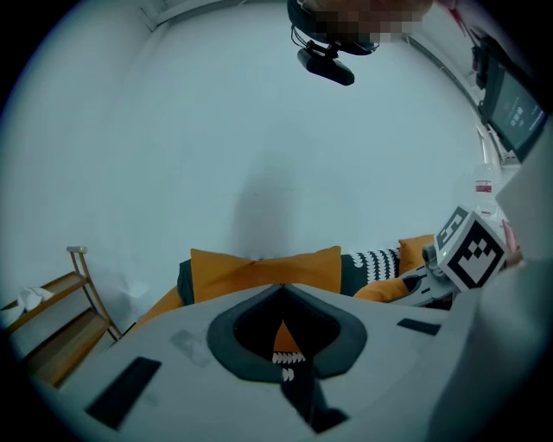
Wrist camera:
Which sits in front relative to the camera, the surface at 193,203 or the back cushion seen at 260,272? The back cushion seen at 260,272
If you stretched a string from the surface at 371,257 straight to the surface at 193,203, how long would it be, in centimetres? 79 cm
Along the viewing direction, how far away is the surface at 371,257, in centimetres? 48 cm
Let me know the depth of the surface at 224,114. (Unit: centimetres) 44 cm
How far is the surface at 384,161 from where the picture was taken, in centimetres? 52 cm
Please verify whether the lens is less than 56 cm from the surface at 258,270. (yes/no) Yes
